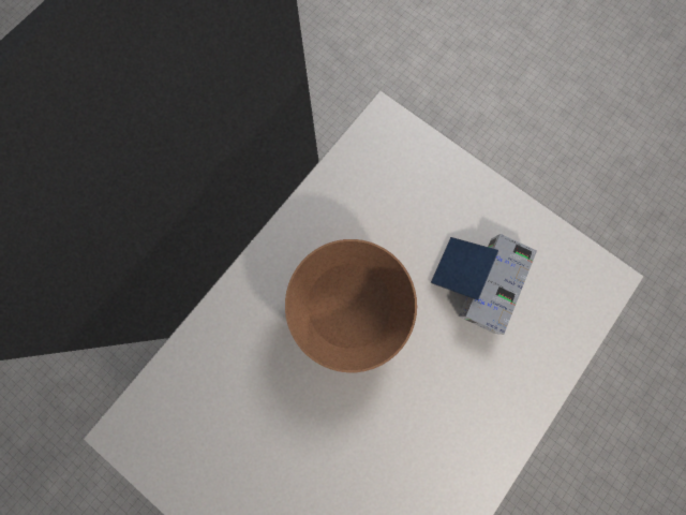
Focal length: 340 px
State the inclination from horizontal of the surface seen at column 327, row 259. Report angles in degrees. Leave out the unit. 73
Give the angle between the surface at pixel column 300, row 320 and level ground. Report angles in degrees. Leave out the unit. 73
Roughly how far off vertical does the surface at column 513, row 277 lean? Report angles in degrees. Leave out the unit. 90
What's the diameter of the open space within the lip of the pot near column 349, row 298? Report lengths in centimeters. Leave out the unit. 17.3
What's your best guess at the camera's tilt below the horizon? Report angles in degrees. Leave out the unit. 80
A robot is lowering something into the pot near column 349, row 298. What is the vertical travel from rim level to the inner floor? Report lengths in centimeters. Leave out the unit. 7.6
